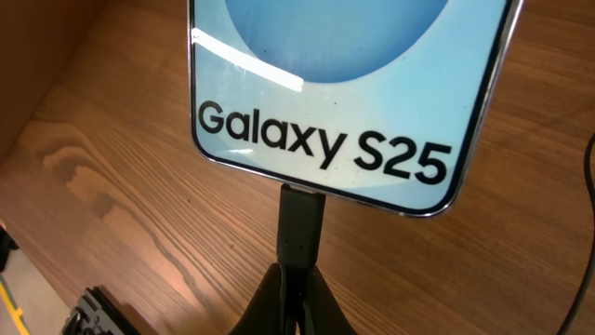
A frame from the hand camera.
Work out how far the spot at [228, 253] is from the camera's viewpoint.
Roughly 423 mm.

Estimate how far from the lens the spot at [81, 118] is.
Roughly 596 mm.

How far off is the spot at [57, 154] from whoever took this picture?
Roughly 592 mm.

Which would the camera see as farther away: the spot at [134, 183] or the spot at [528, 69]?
The spot at [134, 183].

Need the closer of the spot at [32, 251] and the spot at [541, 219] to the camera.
The spot at [541, 219].

